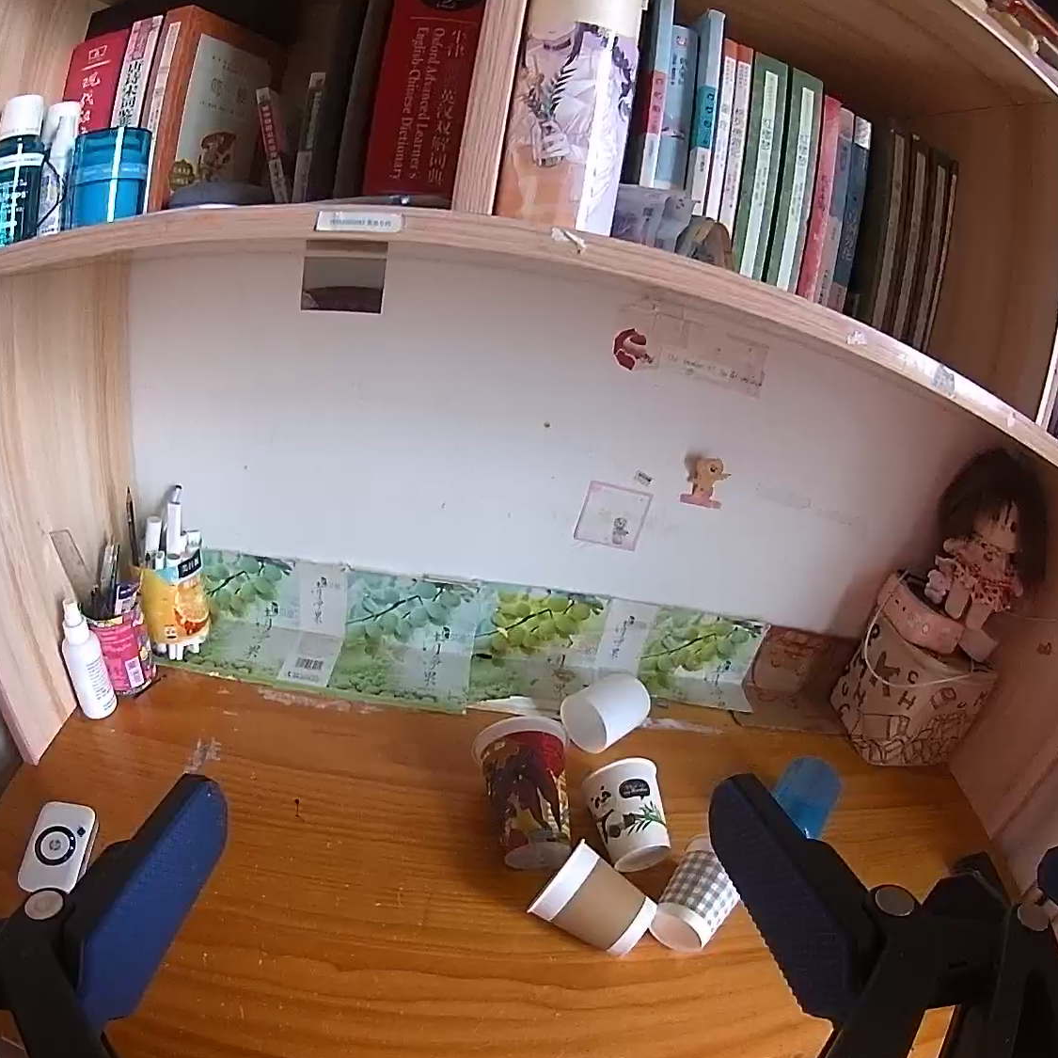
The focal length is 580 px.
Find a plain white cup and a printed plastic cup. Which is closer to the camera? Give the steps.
Plain white cup: at (609, 707), depth ≈ 57.5 cm
Printed plastic cup: at (589, 898), depth ≈ 37.8 cm
Compare the depths: 37.8 < 57.5
Closer to the camera: printed plastic cup
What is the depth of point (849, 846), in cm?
49.2
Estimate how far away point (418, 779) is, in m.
0.534
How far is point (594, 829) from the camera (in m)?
0.503
